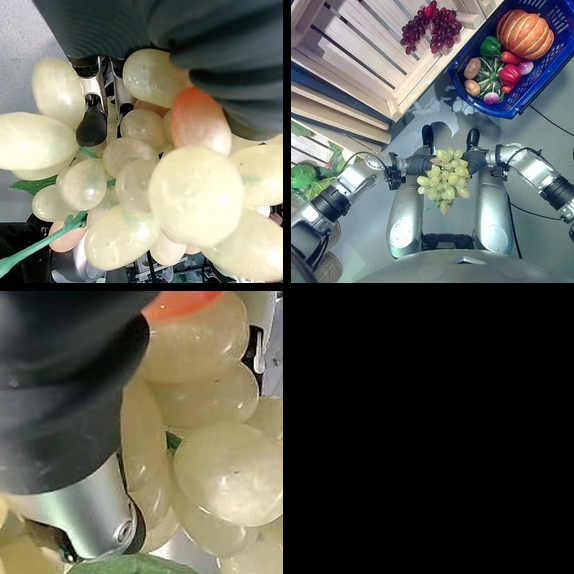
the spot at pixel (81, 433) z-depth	7 centimetres.
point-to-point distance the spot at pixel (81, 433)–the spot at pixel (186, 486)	4 centimetres.
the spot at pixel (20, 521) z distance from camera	9 centimetres.
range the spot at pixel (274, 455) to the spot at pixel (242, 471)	1 centimetre.
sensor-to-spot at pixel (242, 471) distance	9 centimetres.
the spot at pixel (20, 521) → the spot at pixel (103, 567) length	3 centimetres.
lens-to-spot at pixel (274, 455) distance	9 centimetres.
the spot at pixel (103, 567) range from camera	11 centimetres.
